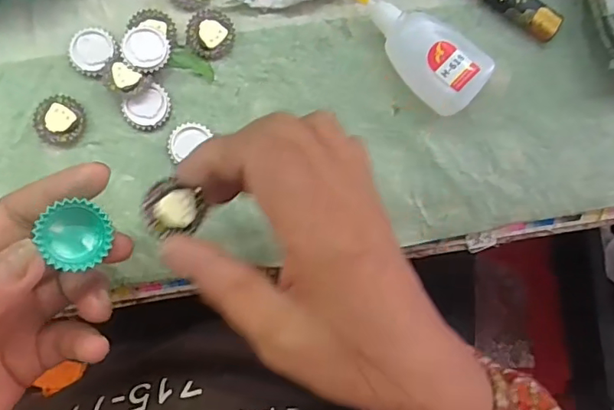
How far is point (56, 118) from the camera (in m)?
0.30
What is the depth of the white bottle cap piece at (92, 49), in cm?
30.2
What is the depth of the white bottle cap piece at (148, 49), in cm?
29.9
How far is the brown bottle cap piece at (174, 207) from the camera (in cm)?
23.2
